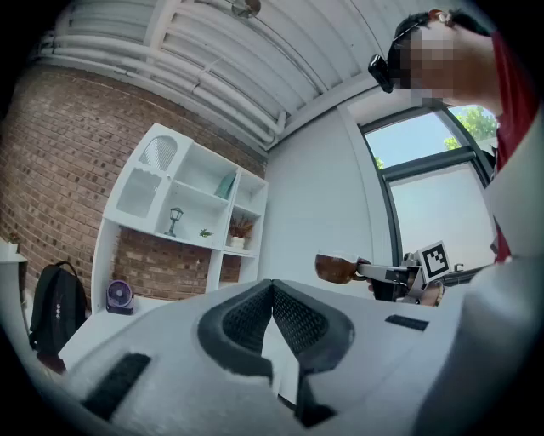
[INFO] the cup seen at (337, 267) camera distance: 259 mm
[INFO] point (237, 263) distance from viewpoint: 1169 mm
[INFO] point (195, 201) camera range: 888 mm
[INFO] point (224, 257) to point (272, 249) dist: 437 mm
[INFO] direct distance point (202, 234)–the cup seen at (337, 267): 788 mm
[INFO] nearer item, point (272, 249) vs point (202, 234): point (202, 234)
